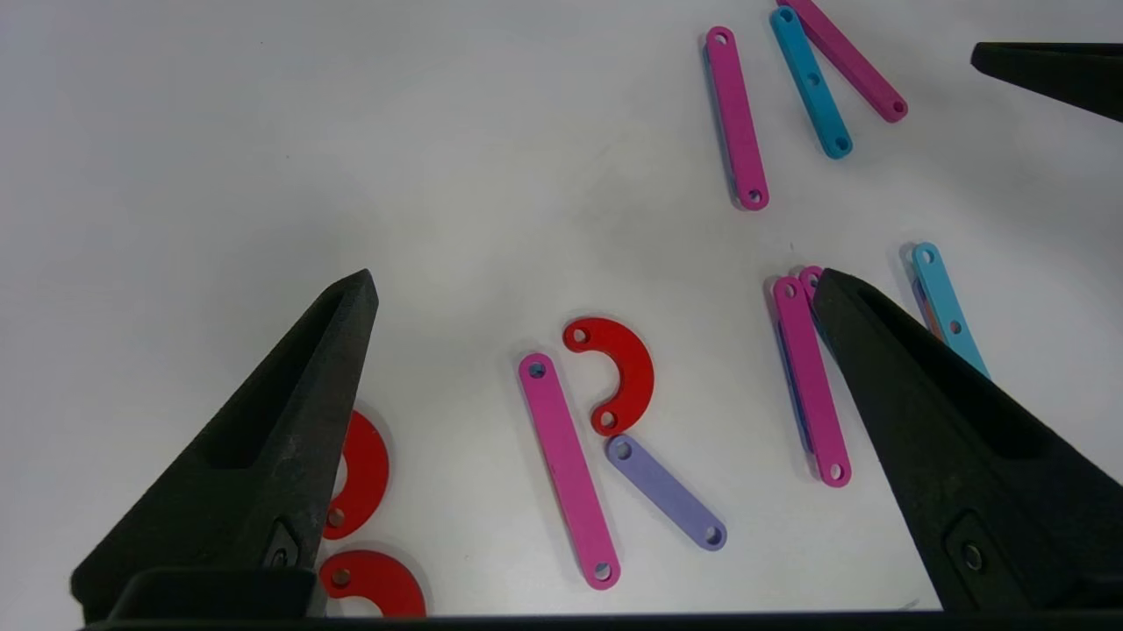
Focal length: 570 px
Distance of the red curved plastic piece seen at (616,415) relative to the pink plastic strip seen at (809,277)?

~0.156 m

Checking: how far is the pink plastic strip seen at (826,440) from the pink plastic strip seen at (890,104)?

~0.248 m

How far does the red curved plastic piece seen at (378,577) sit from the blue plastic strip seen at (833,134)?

~0.394 m

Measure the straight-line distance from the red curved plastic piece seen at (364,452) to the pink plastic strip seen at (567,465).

~0.107 m

